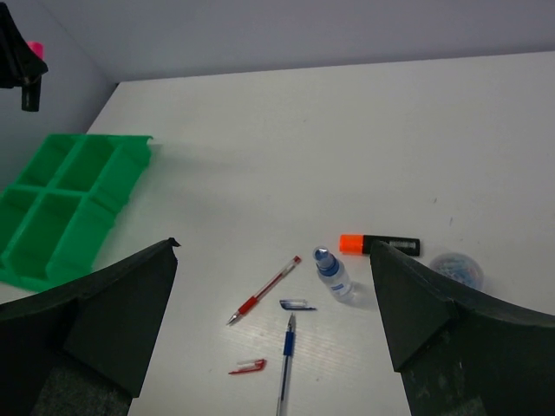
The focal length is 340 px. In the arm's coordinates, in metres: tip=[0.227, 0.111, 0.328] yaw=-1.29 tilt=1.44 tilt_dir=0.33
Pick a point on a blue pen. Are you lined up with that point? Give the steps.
Blue pen: pixel (290, 335)
Going straight down, the gripper lands at: (366, 357)
Offset right in the image ≈ -0.093 m
Offset up in the image ≈ 0.029 m
Image right, in the arm's axes = (cos(yaw), sin(yaw)) = (cos(-1.29), sin(-1.29)) = (0.277, -0.961)
Image up, in the arm's axes = (-sin(yaw), cos(yaw)) = (0.961, 0.277)
Move = offset right × image right + offset up × image up = -0.093 × (0.277, -0.961) + 0.029 × (0.961, 0.277) = (0.002, 0.097) m
Target = tip + move = (0.227, 0.111) + (0.002, 0.097) = (0.229, 0.208) m
Length of the move = √(0.002² + 0.097²) = 0.097 m
Lined up (within 0.02 m)? 0.097 ≥ 0.02, so no
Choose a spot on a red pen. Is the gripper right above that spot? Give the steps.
Red pen: pixel (291, 264)
Going straight down, the gripper lands at: (366, 357)
Offset right in the image ≈ -0.091 m
Offset up in the image ≈ 0.127 m
Image right, in the arm's axes = (cos(yaw), sin(yaw)) = (cos(-1.29), sin(-1.29)) = (0.277, -0.961)
Image up, in the arm's axes = (-sin(yaw), cos(yaw)) = (0.961, 0.277)
Move = offset right × image right + offset up × image up = -0.091 × (0.277, -0.961) + 0.127 × (0.961, 0.277) = (0.097, 0.123) m
Target = tip + move = (0.227, 0.111) + (0.097, 0.123) = (0.324, 0.234) m
Length of the move = √(0.097² + 0.123²) = 0.157 m
Lined up (within 0.02 m)? 0.157 ≥ 0.02, so no
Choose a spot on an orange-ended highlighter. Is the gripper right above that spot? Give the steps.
Orange-ended highlighter: pixel (351, 243)
Going straight down, the gripper lands at: (366, 357)
Offset right in the image ≈ -0.002 m
Offset up in the image ≈ 0.142 m
Image right, in the arm's axes = (cos(yaw), sin(yaw)) = (cos(-1.29), sin(-1.29)) = (0.277, -0.961)
Image up, in the arm's axes = (-sin(yaw), cos(yaw)) = (0.961, 0.277)
Move = offset right × image right + offset up × image up = -0.002 × (0.277, -0.961) + 0.142 × (0.961, 0.277) = (0.136, 0.041) m
Target = tip + move = (0.227, 0.111) + (0.136, 0.041) = (0.363, 0.152) m
Length of the move = √(0.136² + 0.041²) = 0.142 m
Lined up (within 0.02 m)? 0.142 ≥ 0.02, so no
